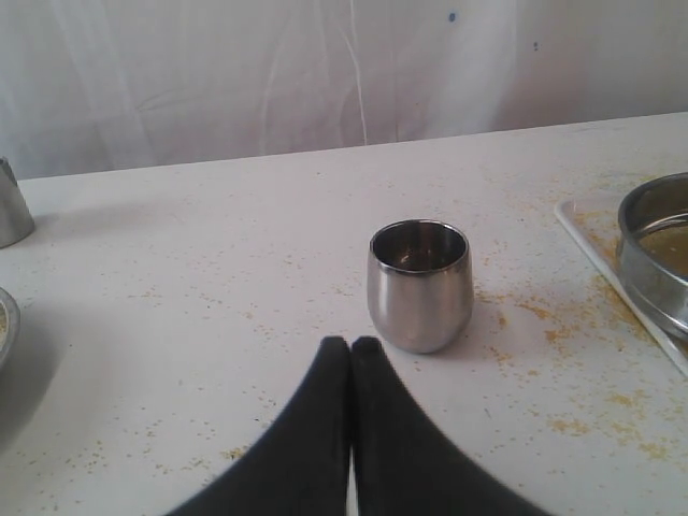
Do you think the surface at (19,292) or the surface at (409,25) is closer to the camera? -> the surface at (19,292)
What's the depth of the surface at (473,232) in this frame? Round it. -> 50 cm
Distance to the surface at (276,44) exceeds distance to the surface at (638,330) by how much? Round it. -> 35 cm
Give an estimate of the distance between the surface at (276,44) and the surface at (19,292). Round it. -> 44 cm
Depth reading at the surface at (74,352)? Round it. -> 40 cm
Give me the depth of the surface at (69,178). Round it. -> 72 cm
